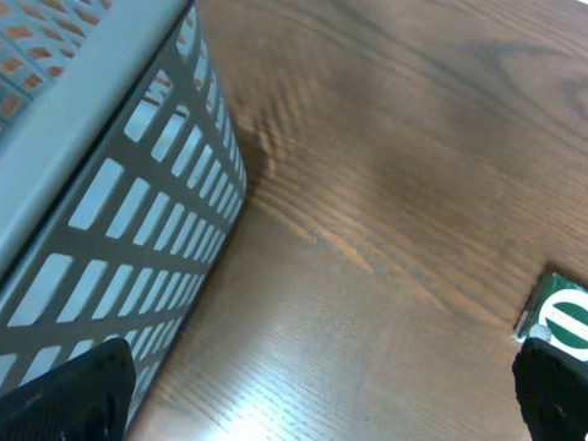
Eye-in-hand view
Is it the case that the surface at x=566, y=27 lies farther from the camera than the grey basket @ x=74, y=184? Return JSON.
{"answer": true}
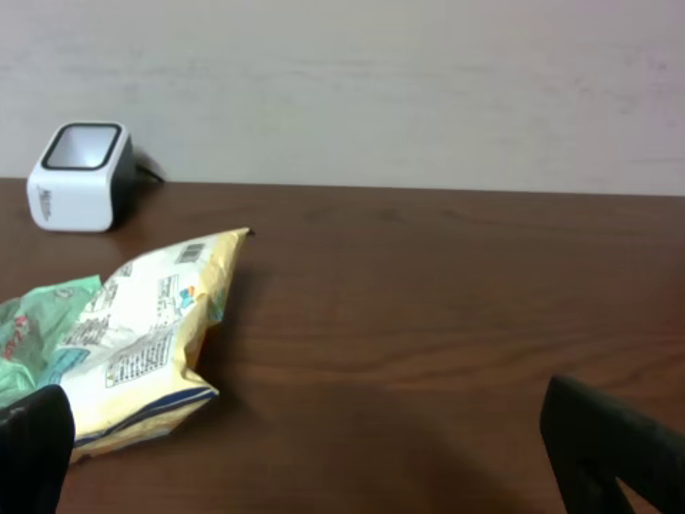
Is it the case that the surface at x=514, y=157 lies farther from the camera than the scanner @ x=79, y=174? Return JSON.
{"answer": true}
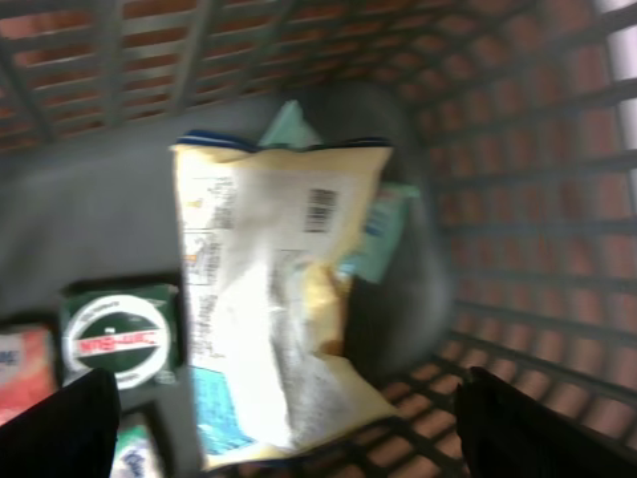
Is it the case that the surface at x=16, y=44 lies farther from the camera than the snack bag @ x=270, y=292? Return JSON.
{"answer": false}
